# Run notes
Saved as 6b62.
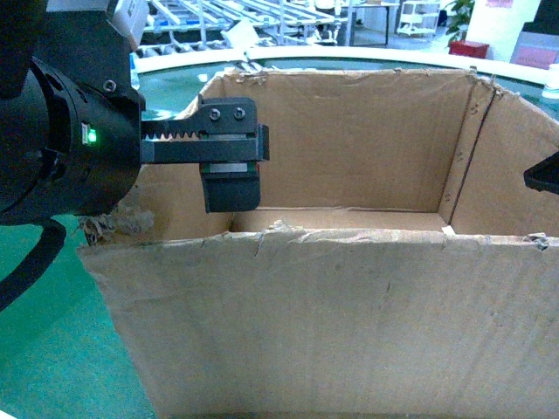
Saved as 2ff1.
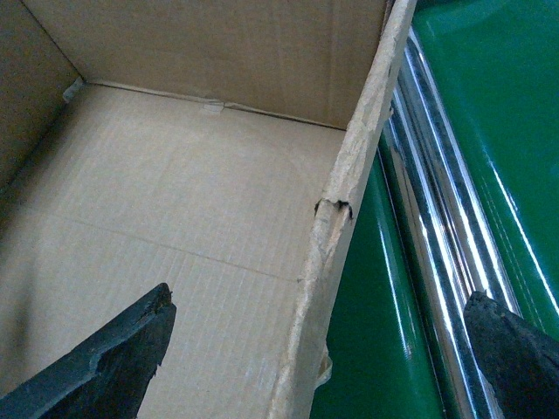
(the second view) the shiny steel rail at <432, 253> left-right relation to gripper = right
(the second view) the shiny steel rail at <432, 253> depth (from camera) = 11.6 in
